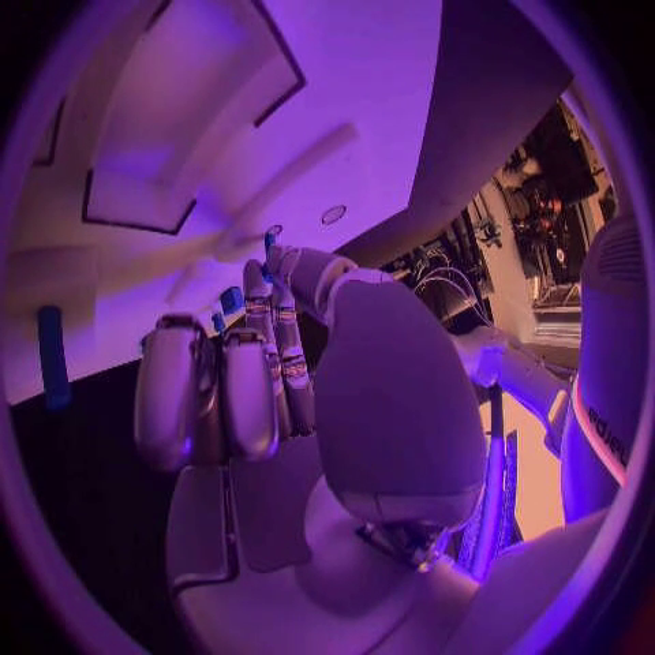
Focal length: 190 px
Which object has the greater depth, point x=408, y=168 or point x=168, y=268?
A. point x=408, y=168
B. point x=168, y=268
A.

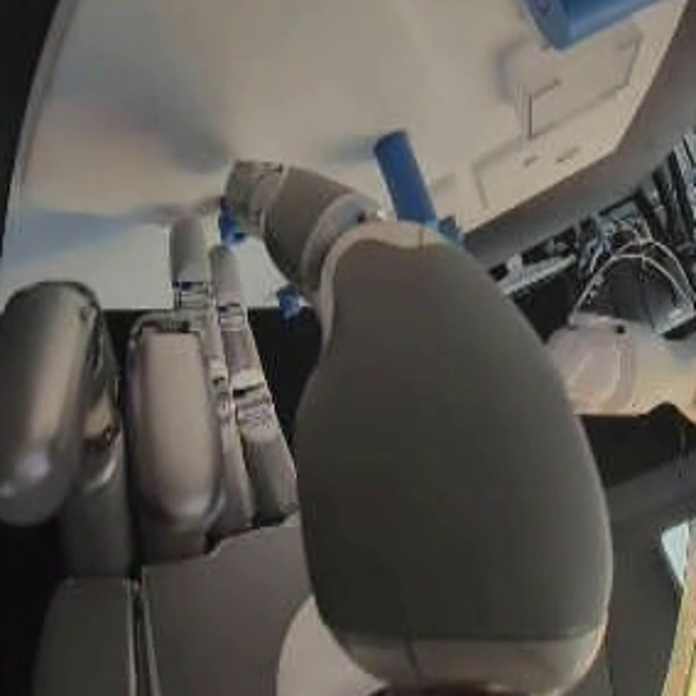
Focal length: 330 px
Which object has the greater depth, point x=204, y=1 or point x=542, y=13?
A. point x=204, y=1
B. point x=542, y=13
B.

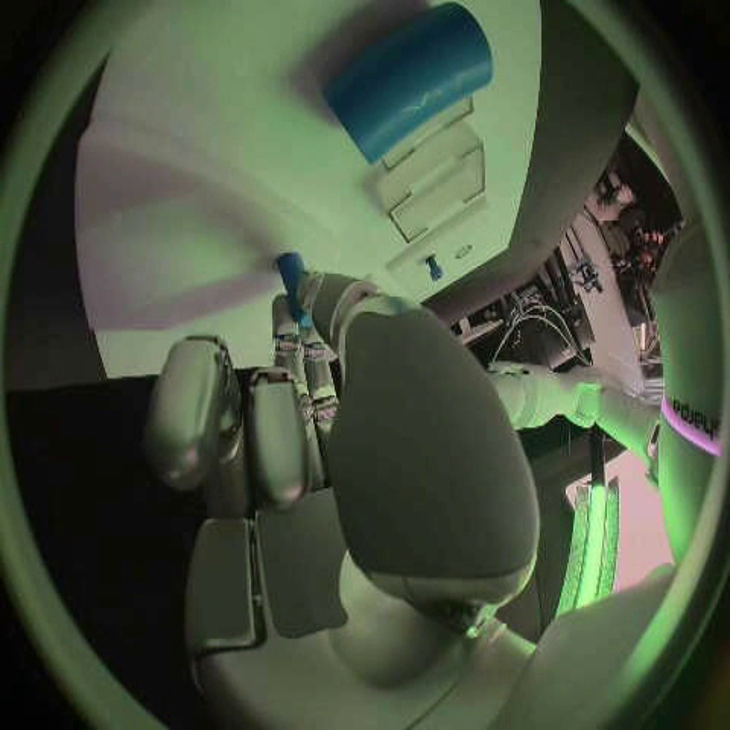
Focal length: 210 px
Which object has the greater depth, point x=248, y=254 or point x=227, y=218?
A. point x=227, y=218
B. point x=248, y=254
B.

